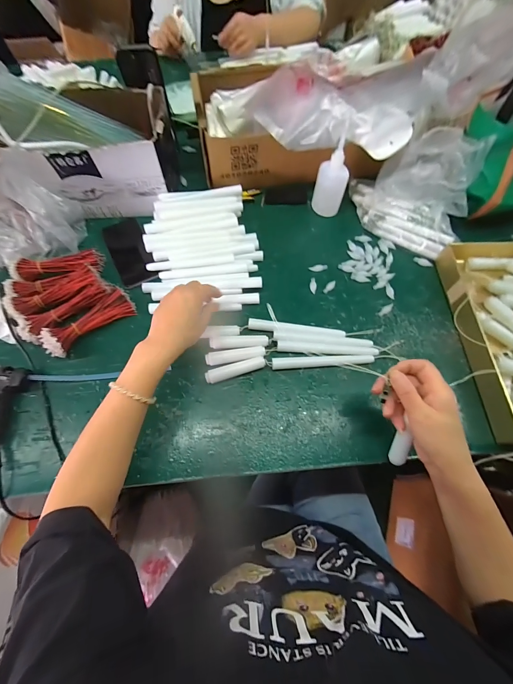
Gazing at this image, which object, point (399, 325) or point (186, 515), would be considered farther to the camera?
point (186, 515)

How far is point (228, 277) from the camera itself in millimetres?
481

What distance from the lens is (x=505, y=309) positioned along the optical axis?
1.486 ft

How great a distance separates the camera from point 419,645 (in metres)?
0.219

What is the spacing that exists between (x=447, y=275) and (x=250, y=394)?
38.9 cm

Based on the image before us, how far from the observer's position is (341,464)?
36.7cm

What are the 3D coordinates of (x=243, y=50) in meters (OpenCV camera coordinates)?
(-0.037, -0.770, 0.755)

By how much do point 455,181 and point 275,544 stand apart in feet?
2.247

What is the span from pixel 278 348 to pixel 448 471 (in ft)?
0.817

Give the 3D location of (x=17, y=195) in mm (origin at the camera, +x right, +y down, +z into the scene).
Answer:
(-371, -227, 422)

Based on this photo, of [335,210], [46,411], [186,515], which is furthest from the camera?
[186,515]

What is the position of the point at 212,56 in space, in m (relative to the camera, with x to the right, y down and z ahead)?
(-0.144, -0.929, 0.924)

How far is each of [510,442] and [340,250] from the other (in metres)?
0.383

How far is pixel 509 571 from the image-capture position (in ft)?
0.928

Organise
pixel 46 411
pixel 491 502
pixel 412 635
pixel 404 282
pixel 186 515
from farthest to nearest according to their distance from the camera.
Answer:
pixel 186 515 → pixel 404 282 → pixel 46 411 → pixel 491 502 → pixel 412 635

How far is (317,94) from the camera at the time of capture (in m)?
0.441

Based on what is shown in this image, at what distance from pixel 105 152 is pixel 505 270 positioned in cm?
69.0

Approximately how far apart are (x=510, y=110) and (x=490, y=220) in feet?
0.706

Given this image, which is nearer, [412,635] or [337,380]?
[412,635]

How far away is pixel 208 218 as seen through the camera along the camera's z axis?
50.8 centimetres

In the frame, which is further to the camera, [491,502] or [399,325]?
[399,325]

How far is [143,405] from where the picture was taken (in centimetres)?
31.7

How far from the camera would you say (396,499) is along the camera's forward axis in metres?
0.974
